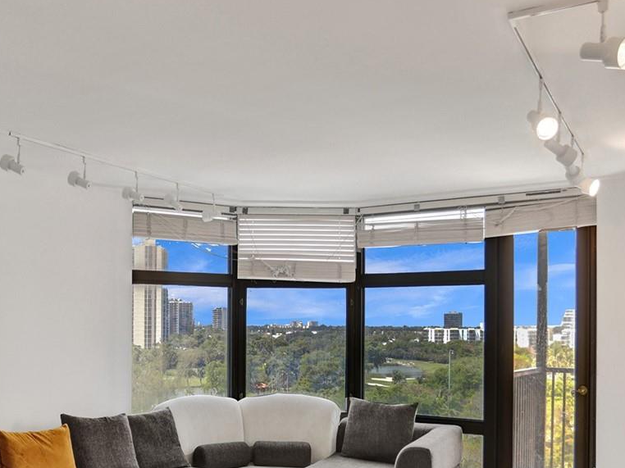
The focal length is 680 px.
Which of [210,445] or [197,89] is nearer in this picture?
[197,89]

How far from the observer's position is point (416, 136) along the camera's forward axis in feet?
13.3

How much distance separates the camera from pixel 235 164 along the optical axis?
4623 mm

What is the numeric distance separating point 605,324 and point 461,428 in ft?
4.89

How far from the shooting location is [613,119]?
3768mm

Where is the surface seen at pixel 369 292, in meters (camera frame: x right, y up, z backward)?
(0.51, -0.55, -6.37)

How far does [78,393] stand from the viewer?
15.8 feet

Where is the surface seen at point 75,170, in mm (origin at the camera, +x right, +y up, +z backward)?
(-1622, 431, -4599)

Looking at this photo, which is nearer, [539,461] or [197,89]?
[197,89]

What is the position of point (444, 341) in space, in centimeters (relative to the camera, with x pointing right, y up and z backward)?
(113, -95, -604)

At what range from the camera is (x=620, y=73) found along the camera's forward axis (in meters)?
3.10

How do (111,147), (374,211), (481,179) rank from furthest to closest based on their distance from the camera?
1. (374,211)
2. (481,179)
3. (111,147)

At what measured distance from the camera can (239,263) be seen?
626cm

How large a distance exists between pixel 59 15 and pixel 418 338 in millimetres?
4501

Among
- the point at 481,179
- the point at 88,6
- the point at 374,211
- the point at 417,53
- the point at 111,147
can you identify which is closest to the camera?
the point at 88,6

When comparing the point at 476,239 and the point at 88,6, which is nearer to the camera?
the point at 88,6

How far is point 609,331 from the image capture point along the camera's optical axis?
501cm

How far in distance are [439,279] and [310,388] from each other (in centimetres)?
156

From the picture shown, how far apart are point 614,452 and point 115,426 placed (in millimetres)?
3490

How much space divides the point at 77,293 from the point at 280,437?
2131 mm

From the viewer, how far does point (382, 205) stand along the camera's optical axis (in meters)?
6.24

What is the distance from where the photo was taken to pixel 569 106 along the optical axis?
3.53m

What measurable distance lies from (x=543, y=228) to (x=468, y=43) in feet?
10.2
